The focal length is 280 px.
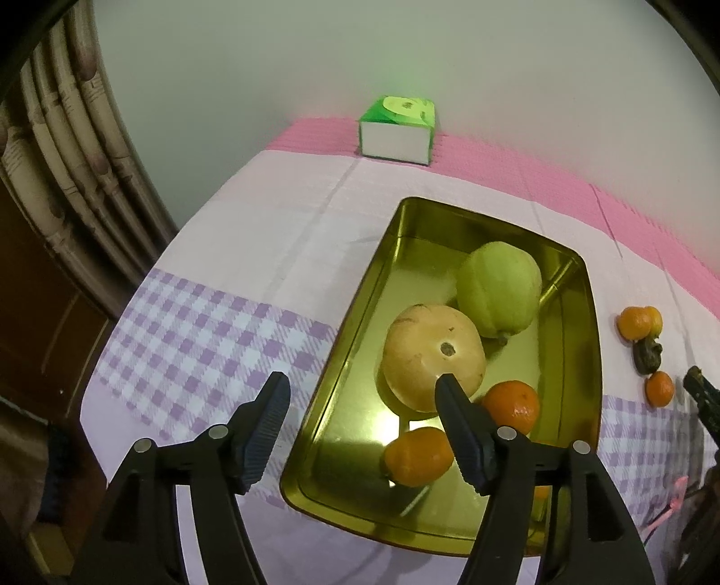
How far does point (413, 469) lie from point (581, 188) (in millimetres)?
496

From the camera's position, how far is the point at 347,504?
0.139 metres

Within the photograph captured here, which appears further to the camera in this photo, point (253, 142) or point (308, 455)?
point (253, 142)

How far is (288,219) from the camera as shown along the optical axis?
0.894 ft

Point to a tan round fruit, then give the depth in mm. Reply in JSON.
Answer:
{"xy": [431, 355], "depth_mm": 143}

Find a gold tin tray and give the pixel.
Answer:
(355, 315)

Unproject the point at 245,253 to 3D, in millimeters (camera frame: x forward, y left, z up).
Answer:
(248, 112, 49)

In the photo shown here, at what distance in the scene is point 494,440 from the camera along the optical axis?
0.226 feet

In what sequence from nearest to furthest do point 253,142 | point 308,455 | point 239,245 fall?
point 308,455 → point 239,245 → point 253,142

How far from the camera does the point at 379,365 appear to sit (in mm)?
190

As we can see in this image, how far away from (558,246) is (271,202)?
0.300m

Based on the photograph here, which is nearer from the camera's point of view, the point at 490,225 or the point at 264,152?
the point at 490,225

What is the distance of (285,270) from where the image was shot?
0.235 metres

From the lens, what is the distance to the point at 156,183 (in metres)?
0.705

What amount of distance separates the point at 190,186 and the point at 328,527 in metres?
0.906

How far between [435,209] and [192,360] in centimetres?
23.7

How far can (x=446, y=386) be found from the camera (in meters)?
0.097

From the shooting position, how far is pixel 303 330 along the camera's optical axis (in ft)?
0.670

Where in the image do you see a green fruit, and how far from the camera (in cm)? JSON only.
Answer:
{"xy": [500, 288], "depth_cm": 16.1}

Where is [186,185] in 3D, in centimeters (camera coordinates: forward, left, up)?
(68.3, 54.7, 37.3)
